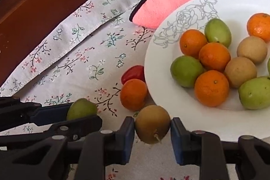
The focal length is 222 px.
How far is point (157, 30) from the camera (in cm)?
27.0
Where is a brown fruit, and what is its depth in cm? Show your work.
Pixel: (152, 127)
Edges: (140, 140), (163, 108)
Size in the image = √((163 − 140)² + (140 − 108)²) = 39 px
Actual size ≈ 2.5 cm
Distance from the camera = focal length × actual size ÷ size in the image = 222 × 2.5 ÷ 39 = 14.2 cm
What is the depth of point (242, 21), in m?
0.244
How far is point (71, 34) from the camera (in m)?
0.361
